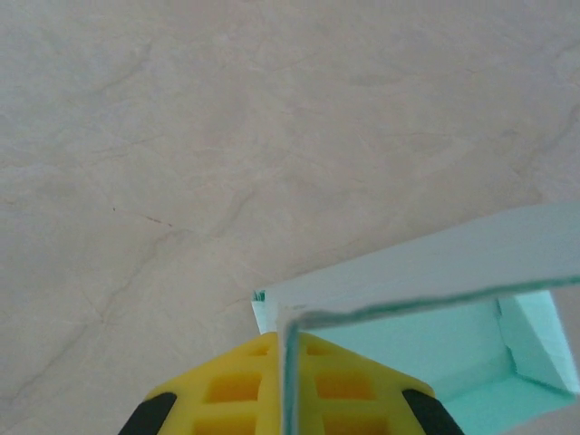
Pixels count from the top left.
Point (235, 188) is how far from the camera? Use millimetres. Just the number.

244

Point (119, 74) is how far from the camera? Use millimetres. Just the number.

259

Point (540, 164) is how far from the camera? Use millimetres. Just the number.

275

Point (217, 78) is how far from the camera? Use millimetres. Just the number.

267

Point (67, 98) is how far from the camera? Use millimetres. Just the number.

250

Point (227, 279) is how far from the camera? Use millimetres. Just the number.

227

